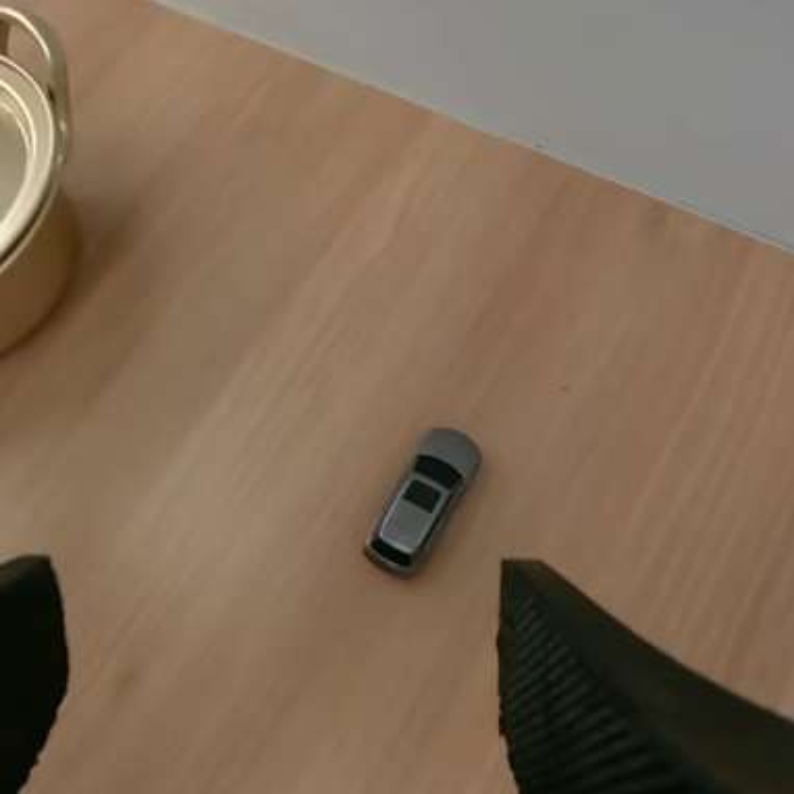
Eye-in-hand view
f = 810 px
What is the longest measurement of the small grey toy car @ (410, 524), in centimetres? 6.7 centimetres.
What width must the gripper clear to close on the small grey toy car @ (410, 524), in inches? 0.9 inches.
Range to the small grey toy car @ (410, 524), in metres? 0.324 metres.
